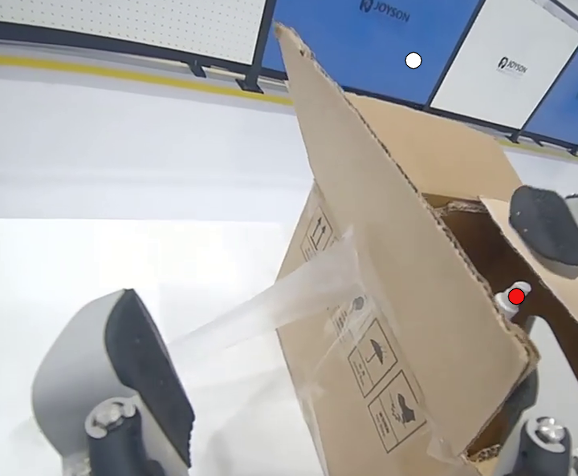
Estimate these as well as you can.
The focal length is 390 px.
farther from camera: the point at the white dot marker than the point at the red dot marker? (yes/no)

yes

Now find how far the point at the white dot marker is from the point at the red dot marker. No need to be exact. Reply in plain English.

A straight line from the point at the red dot marker to the point at the white dot marker would be 2.9 metres long.

